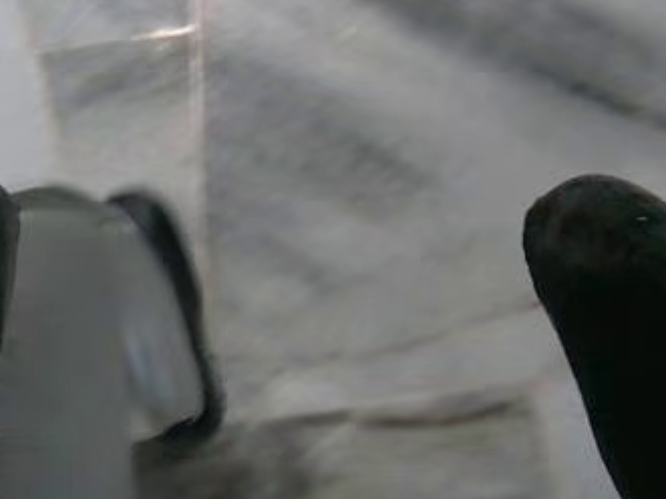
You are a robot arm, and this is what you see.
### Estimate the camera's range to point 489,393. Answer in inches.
26.3in

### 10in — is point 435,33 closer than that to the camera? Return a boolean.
False

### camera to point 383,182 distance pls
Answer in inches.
25.4in

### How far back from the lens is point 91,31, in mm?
591mm

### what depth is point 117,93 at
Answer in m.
0.598m

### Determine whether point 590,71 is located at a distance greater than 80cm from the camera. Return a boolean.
False

